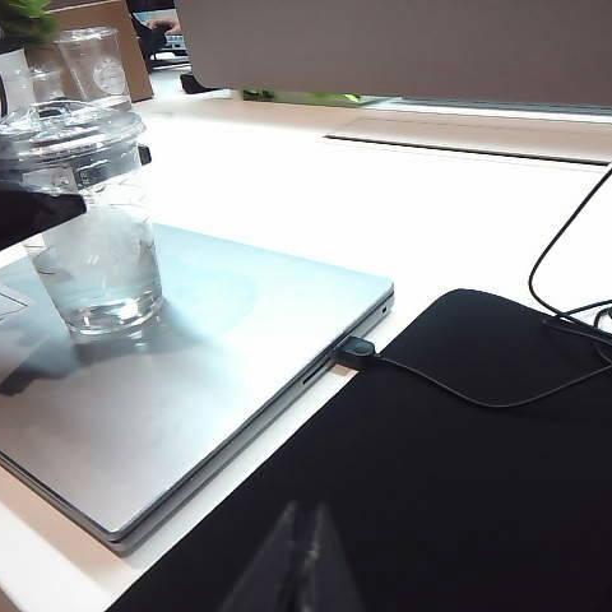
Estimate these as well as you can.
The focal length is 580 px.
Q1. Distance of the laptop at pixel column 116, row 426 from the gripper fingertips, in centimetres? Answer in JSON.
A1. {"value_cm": 24.0}

